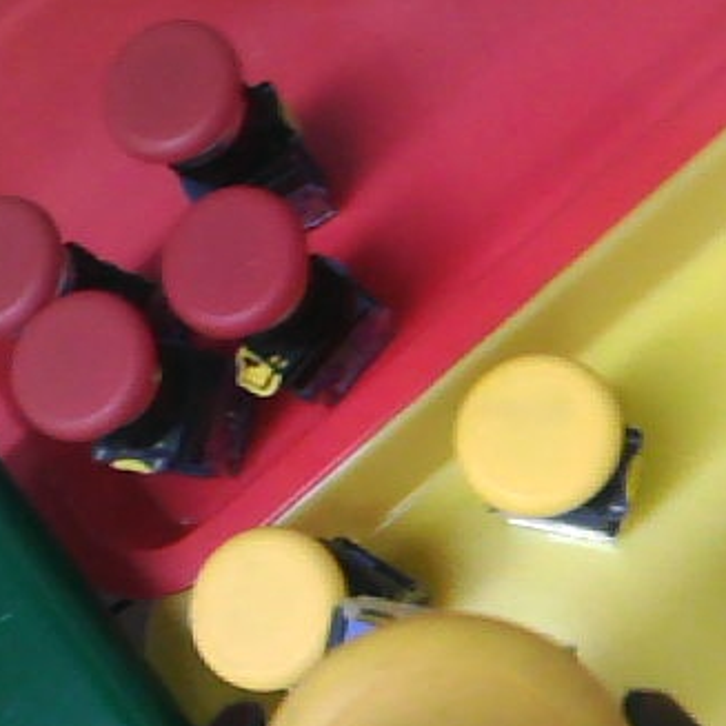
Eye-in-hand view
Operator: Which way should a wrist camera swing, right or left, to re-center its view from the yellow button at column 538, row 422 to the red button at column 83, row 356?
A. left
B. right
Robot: A
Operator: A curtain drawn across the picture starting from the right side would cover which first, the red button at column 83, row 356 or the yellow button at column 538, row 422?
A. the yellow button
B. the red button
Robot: A
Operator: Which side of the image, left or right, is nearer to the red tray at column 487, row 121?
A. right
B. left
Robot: A
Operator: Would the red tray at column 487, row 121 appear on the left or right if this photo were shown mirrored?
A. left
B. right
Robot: A
